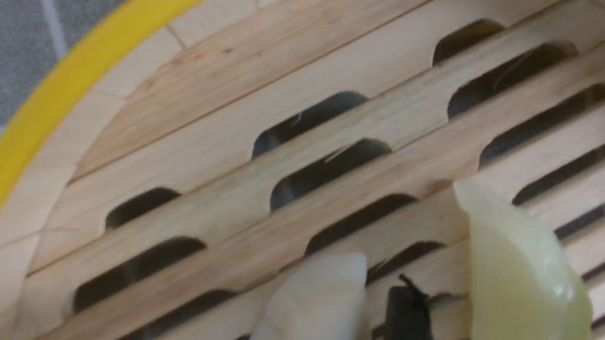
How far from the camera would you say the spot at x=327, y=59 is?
approx. 0.130 metres
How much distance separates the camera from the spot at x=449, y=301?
approx. 0.136 metres
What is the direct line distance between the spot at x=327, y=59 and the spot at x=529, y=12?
approx. 0.051 metres
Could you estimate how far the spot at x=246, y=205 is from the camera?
approx. 0.131 metres
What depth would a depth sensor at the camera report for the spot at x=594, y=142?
approx. 0.139 metres
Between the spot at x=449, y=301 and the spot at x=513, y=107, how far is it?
approx. 0.053 metres
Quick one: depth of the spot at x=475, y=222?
approx. 0.128 metres
